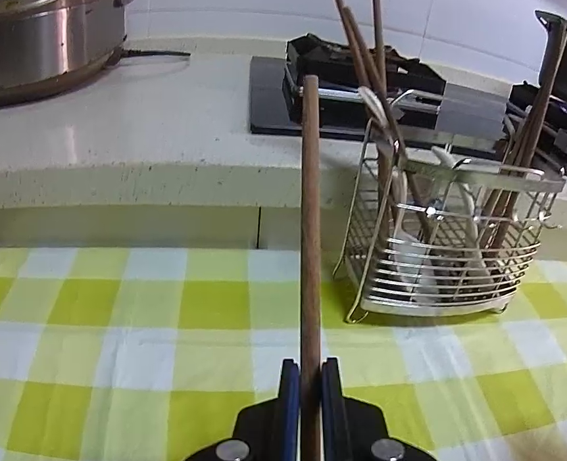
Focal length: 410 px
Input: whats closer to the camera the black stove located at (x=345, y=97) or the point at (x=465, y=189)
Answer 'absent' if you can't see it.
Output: The point at (x=465, y=189).
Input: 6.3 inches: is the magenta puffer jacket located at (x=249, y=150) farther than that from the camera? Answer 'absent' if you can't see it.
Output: absent
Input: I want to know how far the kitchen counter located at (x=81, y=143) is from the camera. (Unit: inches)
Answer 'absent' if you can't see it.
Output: 13.9 inches.
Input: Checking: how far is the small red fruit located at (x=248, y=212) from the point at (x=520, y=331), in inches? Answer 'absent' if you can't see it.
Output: absent
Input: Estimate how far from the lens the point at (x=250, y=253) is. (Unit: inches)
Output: 15.2 inches.
